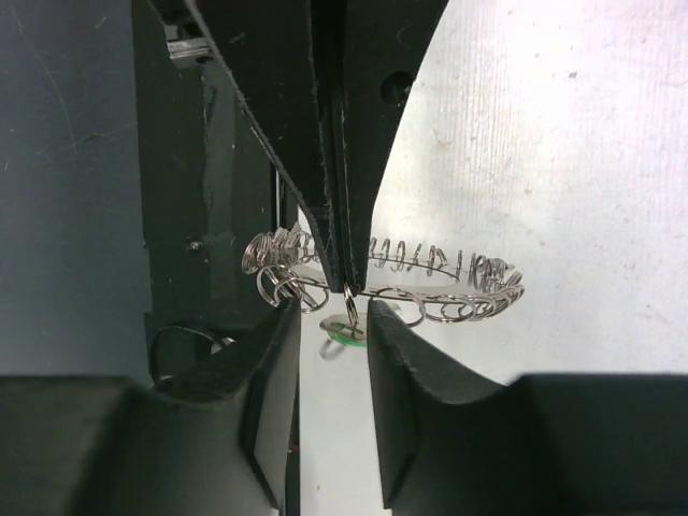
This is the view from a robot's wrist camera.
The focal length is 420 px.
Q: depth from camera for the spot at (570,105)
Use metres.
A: ~0.327 m
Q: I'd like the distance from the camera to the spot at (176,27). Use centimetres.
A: ~13.2 cm
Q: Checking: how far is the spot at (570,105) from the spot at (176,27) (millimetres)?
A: ~305 mm
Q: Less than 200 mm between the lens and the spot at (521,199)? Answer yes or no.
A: no
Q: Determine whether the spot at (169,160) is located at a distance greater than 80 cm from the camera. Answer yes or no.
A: no
